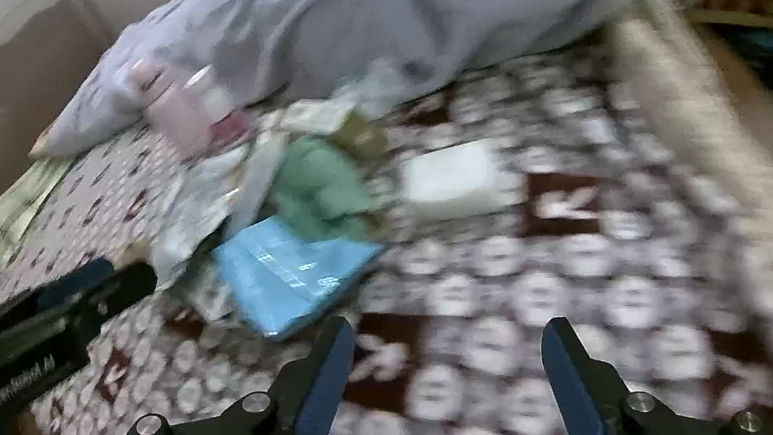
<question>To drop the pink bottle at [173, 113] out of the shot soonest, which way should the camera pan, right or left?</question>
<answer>Right</answer>
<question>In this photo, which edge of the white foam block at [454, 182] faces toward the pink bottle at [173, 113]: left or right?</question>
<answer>Left</answer>
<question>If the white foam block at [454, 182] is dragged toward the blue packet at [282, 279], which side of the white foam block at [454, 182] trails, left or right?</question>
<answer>Right</answer>
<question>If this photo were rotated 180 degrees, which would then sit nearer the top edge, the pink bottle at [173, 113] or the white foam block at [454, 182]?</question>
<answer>The white foam block</answer>
